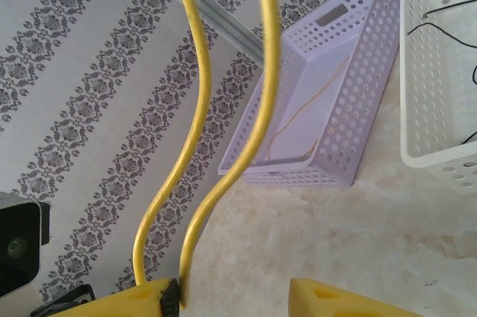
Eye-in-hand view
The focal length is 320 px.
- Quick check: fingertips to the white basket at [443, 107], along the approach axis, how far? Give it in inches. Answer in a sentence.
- The approach-axis offset between the TCP and the white basket at [443, 107] is 10.0 in.
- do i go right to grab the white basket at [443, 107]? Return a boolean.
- True
